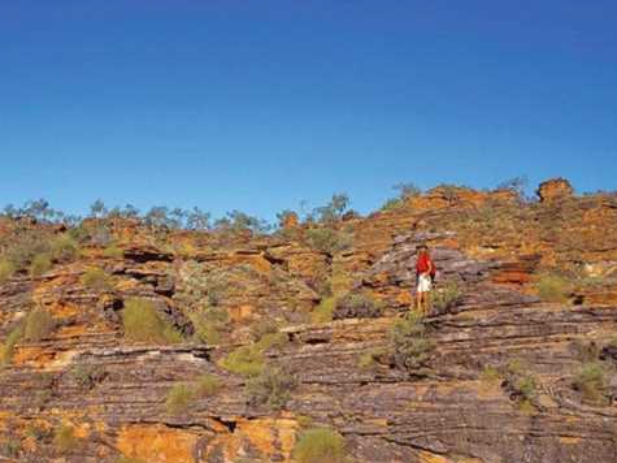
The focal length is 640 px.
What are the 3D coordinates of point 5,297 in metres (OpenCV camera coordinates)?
(-9.89, 2.20, 19.94)

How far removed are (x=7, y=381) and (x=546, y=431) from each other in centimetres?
1378

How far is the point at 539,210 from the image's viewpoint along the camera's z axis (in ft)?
71.1

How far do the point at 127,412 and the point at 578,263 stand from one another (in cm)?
1236

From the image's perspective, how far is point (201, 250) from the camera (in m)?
23.8

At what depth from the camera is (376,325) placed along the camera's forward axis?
1553cm

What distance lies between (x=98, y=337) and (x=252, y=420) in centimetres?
603

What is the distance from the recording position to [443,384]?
1339cm

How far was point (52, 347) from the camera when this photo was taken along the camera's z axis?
1787cm

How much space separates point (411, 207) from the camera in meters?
25.6

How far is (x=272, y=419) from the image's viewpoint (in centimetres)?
1444

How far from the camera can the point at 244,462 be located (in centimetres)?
1432

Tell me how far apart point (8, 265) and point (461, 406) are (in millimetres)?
15662

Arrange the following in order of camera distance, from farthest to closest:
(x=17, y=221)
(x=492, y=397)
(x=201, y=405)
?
(x=17, y=221) > (x=201, y=405) > (x=492, y=397)

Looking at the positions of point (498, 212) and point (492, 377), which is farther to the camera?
point (498, 212)

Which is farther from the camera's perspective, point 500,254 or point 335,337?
point 500,254

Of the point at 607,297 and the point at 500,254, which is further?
the point at 500,254

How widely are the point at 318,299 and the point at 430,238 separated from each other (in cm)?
451

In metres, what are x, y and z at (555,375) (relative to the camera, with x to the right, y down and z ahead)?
(4.32, 2.54, 12.50)

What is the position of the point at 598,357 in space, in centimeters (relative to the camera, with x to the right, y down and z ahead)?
(503, 219, 1248)

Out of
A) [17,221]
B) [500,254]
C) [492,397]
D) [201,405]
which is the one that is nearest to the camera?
[492,397]

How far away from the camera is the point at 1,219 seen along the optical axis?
44740 mm

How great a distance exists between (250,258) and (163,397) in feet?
26.7
